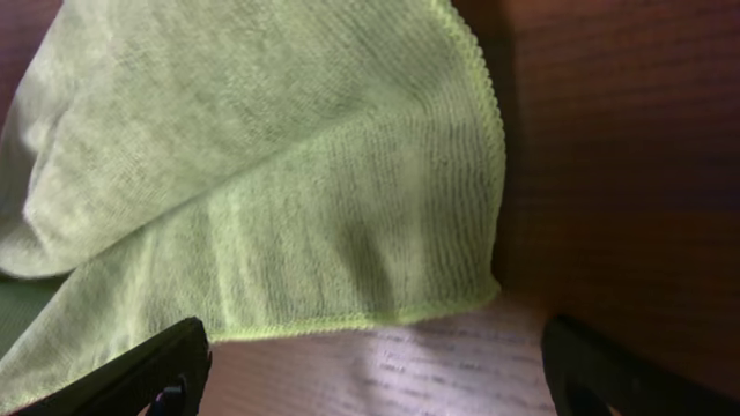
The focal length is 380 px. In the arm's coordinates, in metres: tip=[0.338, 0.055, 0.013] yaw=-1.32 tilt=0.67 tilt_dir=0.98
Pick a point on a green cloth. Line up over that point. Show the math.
Green cloth: pixel (289, 197)
Going straight down, the gripper lands at: (392, 328)
Error right in the image ~ -0.035 m
Error up in the image ~ 0.039 m
Image right, in the arm's axes = (cos(yaw), sin(yaw)) = (cos(-1.32), sin(-1.32)) = (0.248, -0.969)
Image up, in the arm's axes = (-sin(yaw), cos(yaw)) = (0.969, 0.248)
Move = error right * image right + error up * image up = -0.035 * (0.248, -0.969) + 0.039 * (0.969, 0.248) = (0.029, 0.044) m
Goal = tip + move = (0.338, 0.055) + (0.029, 0.044) = (0.367, 0.099) m
Length of the move = sqrt(0.029**2 + 0.044**2) = 0.053 m
Lined up before the move (within 0.02 m)? 0.053 >= 0.02, so no
